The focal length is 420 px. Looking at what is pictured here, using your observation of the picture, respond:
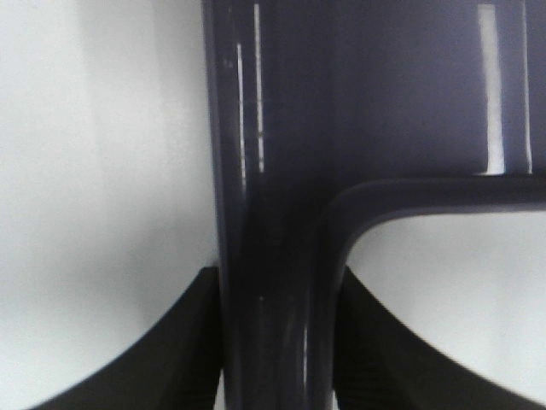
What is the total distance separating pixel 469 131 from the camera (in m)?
0.113

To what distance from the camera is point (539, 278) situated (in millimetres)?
128

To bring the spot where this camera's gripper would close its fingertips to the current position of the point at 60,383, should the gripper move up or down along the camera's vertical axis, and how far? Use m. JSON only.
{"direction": "down", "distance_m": 0.028}

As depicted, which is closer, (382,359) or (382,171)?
(382,359)

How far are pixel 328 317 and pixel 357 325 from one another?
2.3 cm

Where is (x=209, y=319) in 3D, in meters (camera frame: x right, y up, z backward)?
(-0.014, -0.030, -0.096)

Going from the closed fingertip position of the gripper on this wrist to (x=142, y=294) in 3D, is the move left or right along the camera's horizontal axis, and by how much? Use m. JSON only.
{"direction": "left", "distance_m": 0.037}

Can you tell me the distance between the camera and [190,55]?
105 mm

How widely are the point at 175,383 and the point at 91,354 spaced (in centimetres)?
7.4

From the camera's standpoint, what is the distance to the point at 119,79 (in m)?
0.106

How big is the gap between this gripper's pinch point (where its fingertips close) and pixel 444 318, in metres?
0.055

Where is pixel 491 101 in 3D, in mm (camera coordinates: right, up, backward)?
(58, 22, -112)

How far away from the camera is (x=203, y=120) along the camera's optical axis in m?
0.110

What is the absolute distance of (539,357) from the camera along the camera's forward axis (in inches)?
5.37

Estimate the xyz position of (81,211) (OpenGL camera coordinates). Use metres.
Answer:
(-0.051, -0.007, -0.114)

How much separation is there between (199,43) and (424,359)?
85mm

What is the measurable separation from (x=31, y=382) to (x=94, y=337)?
0.95 inches

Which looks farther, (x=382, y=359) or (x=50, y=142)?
(x=50, y=142)

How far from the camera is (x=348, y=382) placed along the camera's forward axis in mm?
99

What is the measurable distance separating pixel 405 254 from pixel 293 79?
0.196ft

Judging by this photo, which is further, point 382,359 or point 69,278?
point 69,278

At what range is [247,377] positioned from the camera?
0.114 m

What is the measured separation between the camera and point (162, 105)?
0.356 feet

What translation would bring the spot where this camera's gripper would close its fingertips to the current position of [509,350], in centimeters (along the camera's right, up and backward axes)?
(7.6, -2.0, -1.4)
